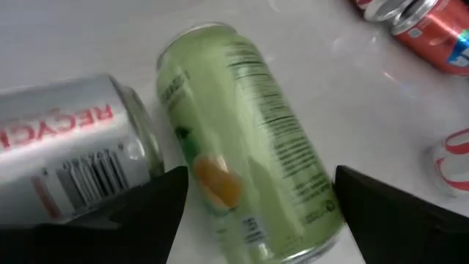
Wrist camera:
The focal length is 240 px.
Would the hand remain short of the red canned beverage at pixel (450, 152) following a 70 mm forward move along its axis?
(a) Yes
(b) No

(a)

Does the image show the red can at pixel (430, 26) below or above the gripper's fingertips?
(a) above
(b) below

(a)

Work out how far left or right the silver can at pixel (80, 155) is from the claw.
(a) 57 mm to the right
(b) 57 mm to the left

(b)

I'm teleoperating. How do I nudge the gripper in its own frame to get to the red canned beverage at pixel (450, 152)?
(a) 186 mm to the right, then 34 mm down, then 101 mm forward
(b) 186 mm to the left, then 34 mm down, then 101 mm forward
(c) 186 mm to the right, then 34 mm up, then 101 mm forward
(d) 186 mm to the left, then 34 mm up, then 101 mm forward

(a)

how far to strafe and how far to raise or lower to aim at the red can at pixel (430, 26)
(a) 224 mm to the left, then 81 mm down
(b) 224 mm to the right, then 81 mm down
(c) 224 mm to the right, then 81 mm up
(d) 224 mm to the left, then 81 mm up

(c)

